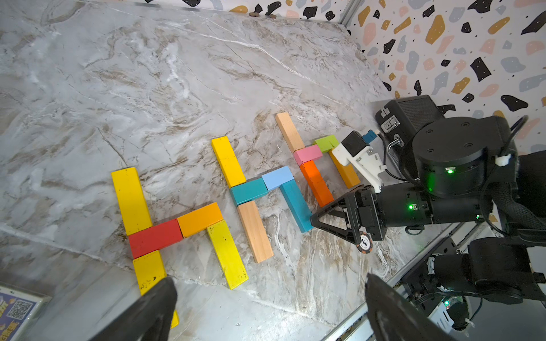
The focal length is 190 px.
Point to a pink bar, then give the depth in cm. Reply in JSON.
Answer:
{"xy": [307, 153], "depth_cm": 40.2}

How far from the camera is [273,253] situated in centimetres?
30.2

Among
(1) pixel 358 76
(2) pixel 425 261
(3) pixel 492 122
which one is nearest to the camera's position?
(3) pixel 492 122

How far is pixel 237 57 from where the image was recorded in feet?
1.52

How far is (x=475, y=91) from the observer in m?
0.52

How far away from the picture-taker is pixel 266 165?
376 mm

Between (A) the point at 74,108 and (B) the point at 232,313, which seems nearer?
(B) the point at 232,313

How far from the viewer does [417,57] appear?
60.3 cm

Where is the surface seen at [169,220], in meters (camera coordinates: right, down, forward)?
(-0.142, 0.057, 0.271)

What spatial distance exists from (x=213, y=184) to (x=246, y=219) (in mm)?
81

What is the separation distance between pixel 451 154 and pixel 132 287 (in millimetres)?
381

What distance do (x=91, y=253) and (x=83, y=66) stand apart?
29.8 centimetres

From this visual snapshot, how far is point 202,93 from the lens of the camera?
39.0 centimetres

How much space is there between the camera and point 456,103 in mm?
552

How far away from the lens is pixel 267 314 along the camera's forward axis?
28.0cm

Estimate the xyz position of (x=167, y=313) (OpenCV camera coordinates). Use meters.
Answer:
(-0.047, 0.058, 0.087)

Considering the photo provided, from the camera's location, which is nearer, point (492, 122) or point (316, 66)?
point (492, 122)

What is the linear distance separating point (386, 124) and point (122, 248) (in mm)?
617
